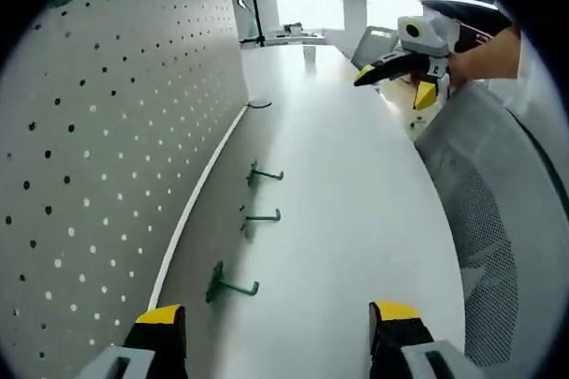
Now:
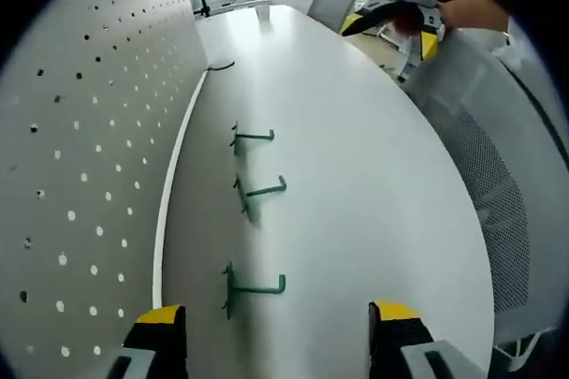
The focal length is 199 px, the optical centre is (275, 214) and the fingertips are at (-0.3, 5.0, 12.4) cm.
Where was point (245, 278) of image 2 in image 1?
[230, 278]
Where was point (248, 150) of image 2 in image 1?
[259, 184]
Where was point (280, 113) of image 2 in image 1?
[295, 157]
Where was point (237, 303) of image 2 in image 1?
[218, 295]
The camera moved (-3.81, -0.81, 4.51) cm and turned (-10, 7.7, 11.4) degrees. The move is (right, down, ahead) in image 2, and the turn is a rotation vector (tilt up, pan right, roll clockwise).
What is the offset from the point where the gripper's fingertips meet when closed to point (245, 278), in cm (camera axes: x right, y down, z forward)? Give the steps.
Match in image 1: (230, 278)
Lens distortion: small
Corrected for the turn = (230, 278) rotated by (10, -7.7, -11.4) degrees = (214, 253)
Shift in x = 214 - 245 = -31 px
Pixels from centre = 214 - 275 = -61 px
Depth = (focal length × move right - pixels from centre × move ahead) / shift = (199 × (-3.81) - (-61) × 4.51) / (-31) = (-758.19 - (-275.11)) / (-31) = -483.08 / (-31) = 15.6 cm
Right of the camera ≈ -2.5 cm
Down from the camera ≈ 5.2 cm
Offset = (right, down, depth) - fingertips = (-2.5, 5.2, 15.6) - (-0.3, 5.0, 12.4) = (-2.2, 0.2, 3.2) cm
Would closing now pinch that exact spot? no
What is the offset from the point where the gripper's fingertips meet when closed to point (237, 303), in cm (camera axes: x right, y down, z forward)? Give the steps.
Match in image 1: (218, 295)
Lens distortion: small
Corrected for the turn = (218, 295) rotated by (10, -7.7, -11.4) degrees = (206, 271)
Shift in y = 271 - 303 = -32 px
Pixels from centre = 271 - 214 = 57 px
Depth = (focal length × move down - pixels from centre × move ahead) / shift = (199 × (-0.81) - 57 × 4.51) / (-32) = (-161.19 - 257.07) / (-32) = -418.26 / (-32) = 13.1 cm
Right of the camera ≈ -2.8 cm
Down from the camera ≈ 6.4 cm
Offset = (right, down, depth) - fingertips = (-2.8, 6.4, 13.1) - (-0.3, 5.0, 12.4) = (-2.5, 1.4, 0.7) cm
Would closing now pinch that exact spot? maybe
